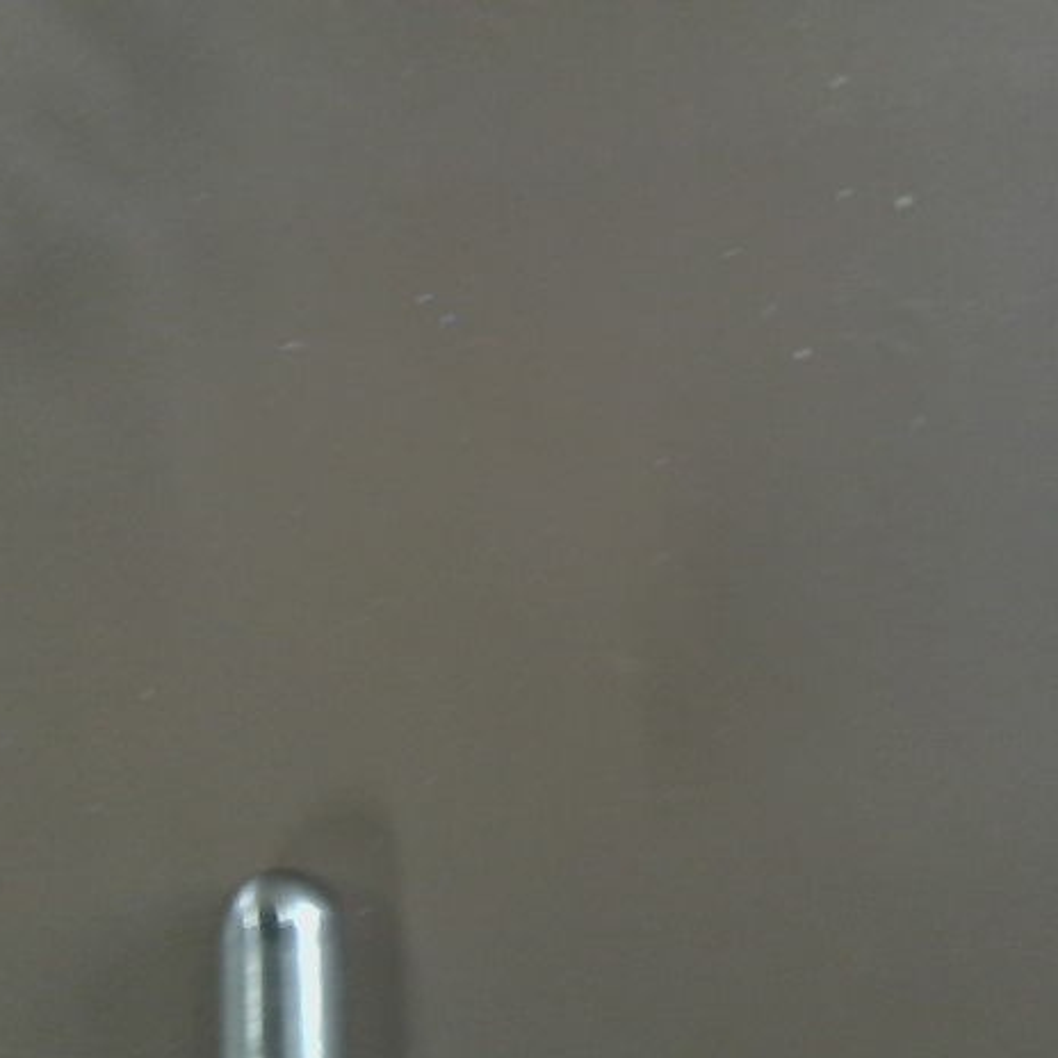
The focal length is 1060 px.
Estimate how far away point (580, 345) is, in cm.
23.2
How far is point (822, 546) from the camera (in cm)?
22.3
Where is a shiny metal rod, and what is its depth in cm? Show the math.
Pixel: (281, 924)
Endpoints: (222, 982), (338, 982)
Size in the image = 338 - 222 = 116 px
Real size ≈ 2.2 cm
Distance = focal length × real size / size in the image = 1060 × 2.2 / 116 = 20.1 cm
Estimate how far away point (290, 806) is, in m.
0.224
